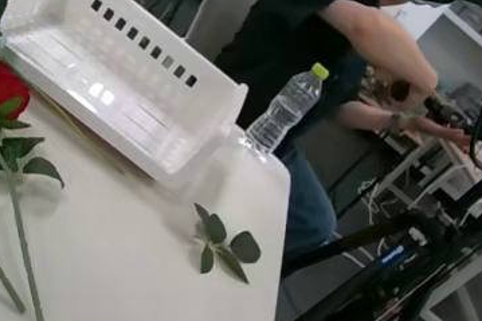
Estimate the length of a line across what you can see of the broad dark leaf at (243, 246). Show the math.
Physical size ~ 4.5 cm
Endpoints: (237, 235), (254, 262)
Apparent size = sqrt((254 - 237)**2 + (262 - 235)**2) = 32 px
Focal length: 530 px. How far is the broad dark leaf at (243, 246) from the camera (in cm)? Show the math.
Distance = focal length * physical size / apparent size = 530 * 4.5 / 32 = 74.5 cm
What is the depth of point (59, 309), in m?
0.457
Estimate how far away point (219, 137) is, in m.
0.668
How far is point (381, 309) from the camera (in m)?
1.201
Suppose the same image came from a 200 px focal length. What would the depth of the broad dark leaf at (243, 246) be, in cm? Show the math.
Distance = focal length * physical size / apparent size = 200 * 4.5 / 32 = 28.1 cm
